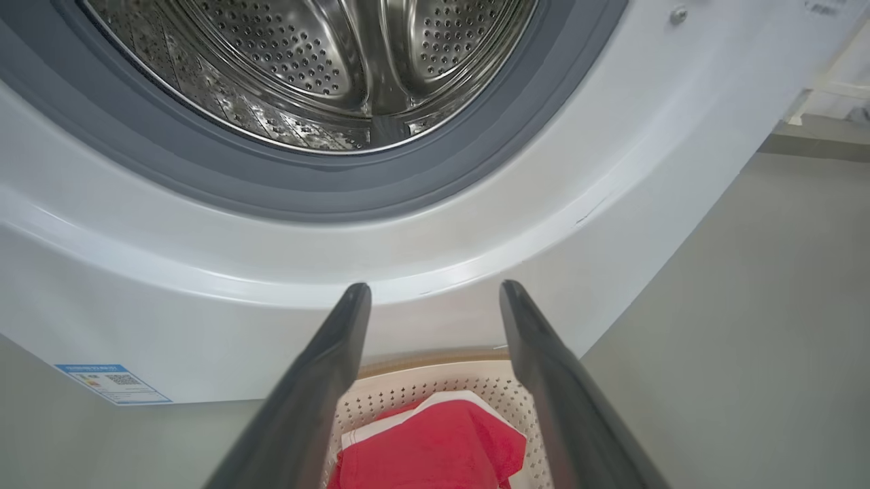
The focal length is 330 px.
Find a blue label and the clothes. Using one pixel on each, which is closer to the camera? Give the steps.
Blue label: pixel (112, 383), depth ≈ 34.1 cm
Clothes: pixel (435, 441), depth ≈ 30.6 cm
Depths: 30.6 < 34.1
Closer to the camera: clothes
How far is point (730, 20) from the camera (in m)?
0.170
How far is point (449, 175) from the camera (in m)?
0.226
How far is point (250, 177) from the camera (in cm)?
22.6
